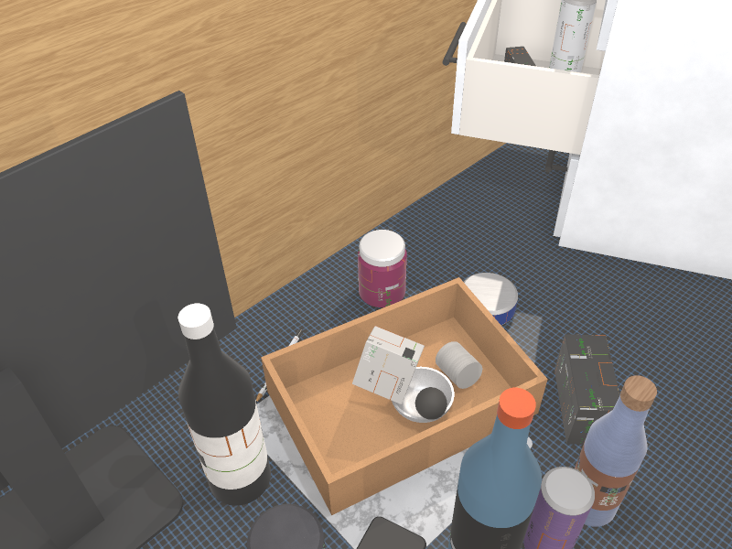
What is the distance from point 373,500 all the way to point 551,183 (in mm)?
685

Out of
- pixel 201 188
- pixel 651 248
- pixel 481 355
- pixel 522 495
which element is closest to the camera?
pixel 522 495

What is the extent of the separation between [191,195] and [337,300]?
41.3 cm

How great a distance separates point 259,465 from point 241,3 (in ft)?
2.136

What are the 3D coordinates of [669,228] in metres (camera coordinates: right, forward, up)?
(0.456, 1.071, 0.069)

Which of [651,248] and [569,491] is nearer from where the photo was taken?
[569,491]

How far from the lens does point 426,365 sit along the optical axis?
98.6cm

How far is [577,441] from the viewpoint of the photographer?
0.896 meters

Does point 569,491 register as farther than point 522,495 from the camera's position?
Yes

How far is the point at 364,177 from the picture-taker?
4.789ft

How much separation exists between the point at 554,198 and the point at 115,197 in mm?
822

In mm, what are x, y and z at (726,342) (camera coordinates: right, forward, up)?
(512, 1013, -97)

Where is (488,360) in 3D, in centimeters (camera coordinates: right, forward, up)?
(17.0, 99.1, -11.9)

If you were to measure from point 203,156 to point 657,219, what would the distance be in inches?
27.78

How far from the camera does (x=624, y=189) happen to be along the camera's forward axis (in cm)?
104.9

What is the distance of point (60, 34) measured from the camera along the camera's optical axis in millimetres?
874

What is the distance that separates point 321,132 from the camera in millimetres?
1297

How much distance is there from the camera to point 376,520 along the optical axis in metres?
0.825

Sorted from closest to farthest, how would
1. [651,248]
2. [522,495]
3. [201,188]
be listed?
1. [522,495]
2. [201,188]
3. [651,248]

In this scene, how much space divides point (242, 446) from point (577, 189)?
2.061 feet

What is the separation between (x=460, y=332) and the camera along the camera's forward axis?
3.369ft

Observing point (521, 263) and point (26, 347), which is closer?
point (26, 347)

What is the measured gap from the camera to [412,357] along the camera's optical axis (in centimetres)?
86.8
